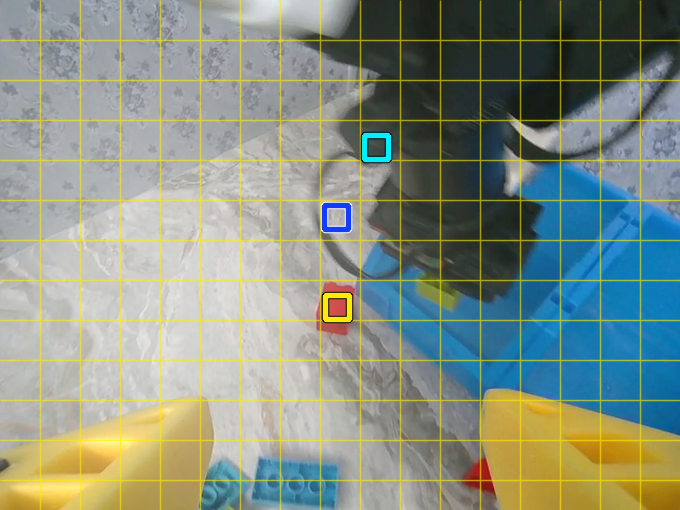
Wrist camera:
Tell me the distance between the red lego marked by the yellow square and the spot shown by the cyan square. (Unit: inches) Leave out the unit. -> 10.2
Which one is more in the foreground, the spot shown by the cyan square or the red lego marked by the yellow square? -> spot shown by the cyan square
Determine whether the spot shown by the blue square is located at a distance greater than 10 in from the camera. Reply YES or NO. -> YES
